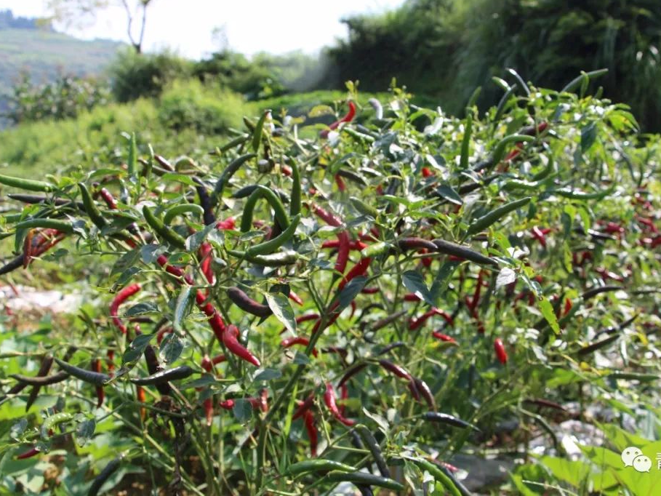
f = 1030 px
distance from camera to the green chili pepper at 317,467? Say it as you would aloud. one hundred twenty-five centimetres
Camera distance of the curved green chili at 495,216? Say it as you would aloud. one hundred twenty-five centimetres
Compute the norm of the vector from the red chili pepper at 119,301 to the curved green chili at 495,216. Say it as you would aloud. fifty-three centimetres
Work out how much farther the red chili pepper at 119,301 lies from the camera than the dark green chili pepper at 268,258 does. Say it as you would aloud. twenty-eight centimetres
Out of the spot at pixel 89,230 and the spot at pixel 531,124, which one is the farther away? the spot at pixel 531,124
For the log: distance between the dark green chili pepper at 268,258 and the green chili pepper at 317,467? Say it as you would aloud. twenty-nine centimetres
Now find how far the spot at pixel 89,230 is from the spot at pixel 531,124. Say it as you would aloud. seventy-two centimetres
